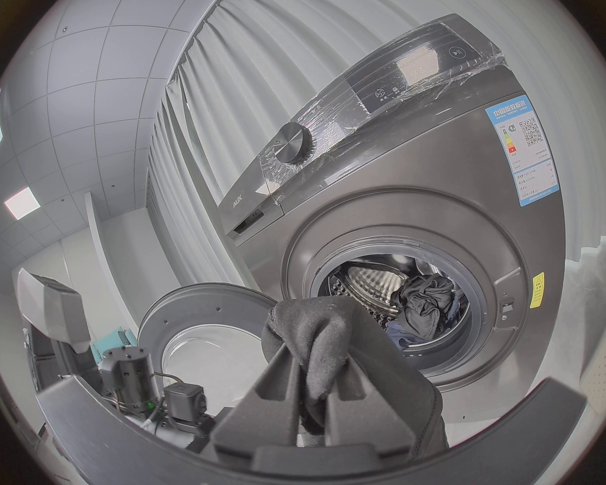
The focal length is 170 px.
Prompt: Point (223, 330) and point (281, 136): distance, in millimetres?
Response: 383

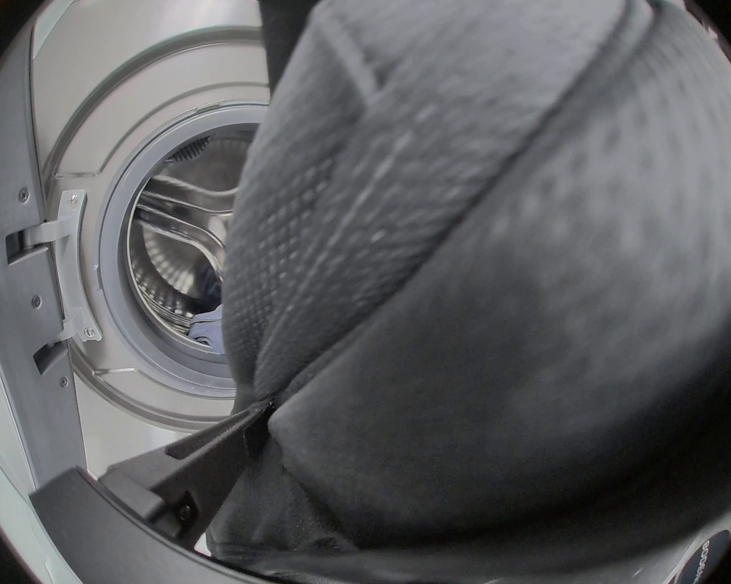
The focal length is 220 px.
Prompt: Point (205, 216) and point (210, 172): distance, in millimetres?
Response: 89

